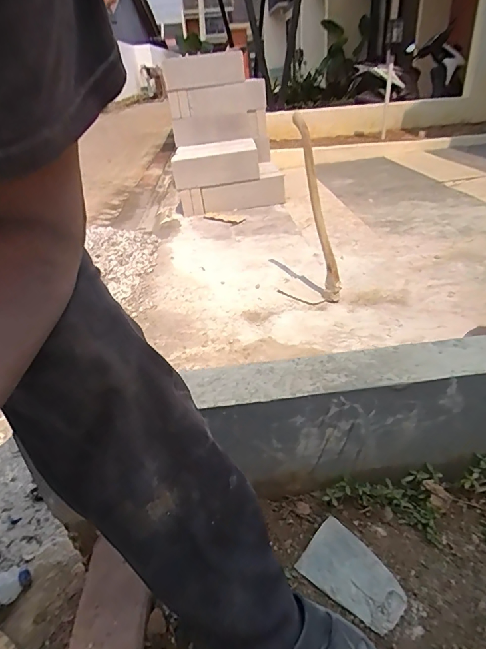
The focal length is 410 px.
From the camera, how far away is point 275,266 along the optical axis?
203.7cm

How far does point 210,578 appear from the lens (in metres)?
0.407

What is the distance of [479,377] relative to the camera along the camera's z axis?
23.75 inches

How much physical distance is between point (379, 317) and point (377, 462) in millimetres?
927

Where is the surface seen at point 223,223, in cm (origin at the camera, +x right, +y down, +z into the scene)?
(-13.2, -67.7, 273.2)

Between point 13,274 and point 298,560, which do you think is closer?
point 13,274

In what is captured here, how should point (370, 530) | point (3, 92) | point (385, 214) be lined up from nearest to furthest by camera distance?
point (3, 92) < point (370, 530) < point (385, 214)

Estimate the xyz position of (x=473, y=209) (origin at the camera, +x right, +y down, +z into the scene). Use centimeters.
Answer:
(135.1, -67.2, 238.2)

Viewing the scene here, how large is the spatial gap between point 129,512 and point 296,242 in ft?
6.739

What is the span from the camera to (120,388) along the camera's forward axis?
0.302 meters

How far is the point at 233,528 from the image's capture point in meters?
0.433

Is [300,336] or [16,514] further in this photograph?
[300,336]

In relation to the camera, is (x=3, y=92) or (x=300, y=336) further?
(x=300, y=336)

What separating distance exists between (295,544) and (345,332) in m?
0.935

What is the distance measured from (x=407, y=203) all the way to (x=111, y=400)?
2787 millimetres

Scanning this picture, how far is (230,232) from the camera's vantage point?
2636 mm

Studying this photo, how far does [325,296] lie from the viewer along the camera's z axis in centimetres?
166.6

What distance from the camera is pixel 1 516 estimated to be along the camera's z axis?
102.1 centimetres

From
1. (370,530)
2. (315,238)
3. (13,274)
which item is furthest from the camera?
(315,238)

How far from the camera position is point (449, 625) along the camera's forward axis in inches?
21.66

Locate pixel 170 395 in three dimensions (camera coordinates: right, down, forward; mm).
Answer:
(-62, 61, 347)

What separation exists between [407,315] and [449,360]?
921 millimetres

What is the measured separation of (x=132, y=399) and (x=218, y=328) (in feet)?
4.255
